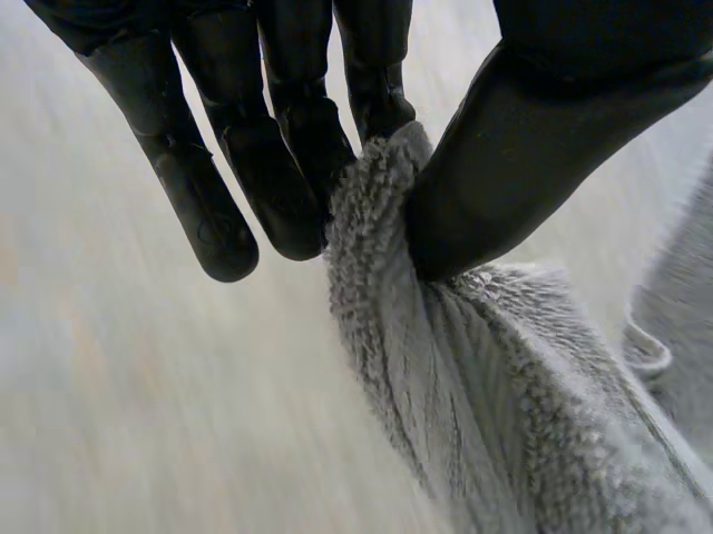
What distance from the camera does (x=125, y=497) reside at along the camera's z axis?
0.445 m

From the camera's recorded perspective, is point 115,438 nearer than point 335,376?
Yes

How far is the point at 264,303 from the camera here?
543 millimetres

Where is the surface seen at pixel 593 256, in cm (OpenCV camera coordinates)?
(40.9, -2.5, 75.4)

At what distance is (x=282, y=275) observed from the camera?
560 mm

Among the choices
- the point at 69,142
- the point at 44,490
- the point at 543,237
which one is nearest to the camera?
the point at 44,490

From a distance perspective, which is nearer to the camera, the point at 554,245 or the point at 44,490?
the point at 44,490

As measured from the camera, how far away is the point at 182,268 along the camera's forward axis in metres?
0.521

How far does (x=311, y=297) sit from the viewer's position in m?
0.566

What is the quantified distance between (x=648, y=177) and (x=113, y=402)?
3.216ft

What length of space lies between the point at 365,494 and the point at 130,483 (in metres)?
0.261

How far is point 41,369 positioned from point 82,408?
0.058 meters

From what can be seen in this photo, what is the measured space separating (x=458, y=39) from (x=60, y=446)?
0.837 metres

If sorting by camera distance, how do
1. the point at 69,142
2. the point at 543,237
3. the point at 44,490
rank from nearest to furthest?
1. the point at 44,490
2. the point at 69,142
3. the point at 543,237

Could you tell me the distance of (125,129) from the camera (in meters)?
0.541

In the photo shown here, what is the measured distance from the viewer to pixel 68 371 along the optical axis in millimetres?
457

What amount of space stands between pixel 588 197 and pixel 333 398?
1.931 feet

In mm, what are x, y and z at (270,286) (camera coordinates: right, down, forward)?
(-110, 20, 551)

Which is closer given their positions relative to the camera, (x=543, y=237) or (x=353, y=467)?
(x=353, y=467)

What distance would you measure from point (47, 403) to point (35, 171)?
0.851 ft

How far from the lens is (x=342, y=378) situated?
0.552 metres

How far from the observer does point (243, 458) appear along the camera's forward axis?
0.491 metres

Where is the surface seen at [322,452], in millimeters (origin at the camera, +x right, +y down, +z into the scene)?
(-42, 218, 521)
